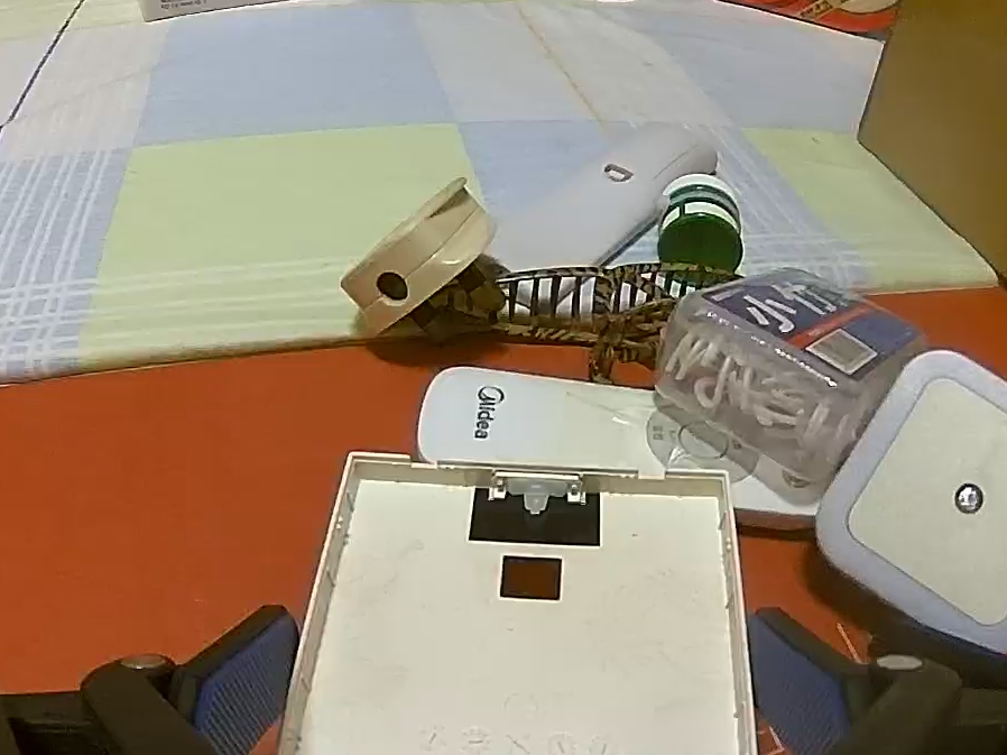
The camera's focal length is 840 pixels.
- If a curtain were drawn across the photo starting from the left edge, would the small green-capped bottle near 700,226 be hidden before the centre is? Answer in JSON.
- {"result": "no"}
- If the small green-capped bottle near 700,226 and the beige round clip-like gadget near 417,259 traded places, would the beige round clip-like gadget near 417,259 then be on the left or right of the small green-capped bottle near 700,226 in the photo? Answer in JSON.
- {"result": "right"}
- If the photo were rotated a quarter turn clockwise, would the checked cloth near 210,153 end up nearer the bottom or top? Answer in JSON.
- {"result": "top"}
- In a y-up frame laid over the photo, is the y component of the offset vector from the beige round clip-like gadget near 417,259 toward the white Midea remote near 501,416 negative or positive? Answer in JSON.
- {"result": "negative"}
